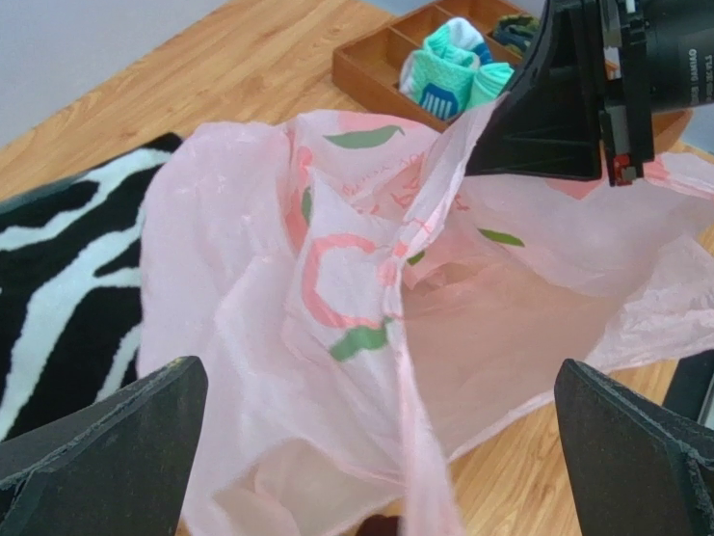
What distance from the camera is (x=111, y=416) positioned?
0.105 m

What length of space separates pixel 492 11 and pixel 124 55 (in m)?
0.482

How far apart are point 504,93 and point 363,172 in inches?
3.89

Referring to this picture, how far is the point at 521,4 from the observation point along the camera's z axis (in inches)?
33.49

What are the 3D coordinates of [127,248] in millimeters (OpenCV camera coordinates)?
(-204, -17, 567)

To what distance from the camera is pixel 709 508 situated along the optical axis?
78mm

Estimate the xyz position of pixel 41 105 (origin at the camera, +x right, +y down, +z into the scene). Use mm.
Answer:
(-344, -177, 704)

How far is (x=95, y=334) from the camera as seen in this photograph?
504 mm

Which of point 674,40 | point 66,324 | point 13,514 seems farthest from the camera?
point 66,324

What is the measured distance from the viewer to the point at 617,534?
0.354ft

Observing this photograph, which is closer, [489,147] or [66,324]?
[489,147]

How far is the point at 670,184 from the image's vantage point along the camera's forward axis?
1.075 feet

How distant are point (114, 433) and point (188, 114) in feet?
2.240

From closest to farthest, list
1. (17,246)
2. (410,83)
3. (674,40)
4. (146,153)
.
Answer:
1. (674,40)
2. (17,246)
3. (146,153)
4. (410,83)

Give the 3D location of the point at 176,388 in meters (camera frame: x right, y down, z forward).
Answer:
(-0.038, 0.025, 0.131)

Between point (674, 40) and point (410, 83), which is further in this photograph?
point (410, 83)

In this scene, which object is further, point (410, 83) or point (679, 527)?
point (410, 83)

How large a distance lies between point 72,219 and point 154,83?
25.1 cm

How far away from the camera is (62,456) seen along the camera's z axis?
0.290ft

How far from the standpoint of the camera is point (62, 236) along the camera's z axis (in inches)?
22.57

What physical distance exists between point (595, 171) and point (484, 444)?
278 mm

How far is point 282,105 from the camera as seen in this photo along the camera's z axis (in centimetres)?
75.6

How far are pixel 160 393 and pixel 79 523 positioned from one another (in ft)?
0.116
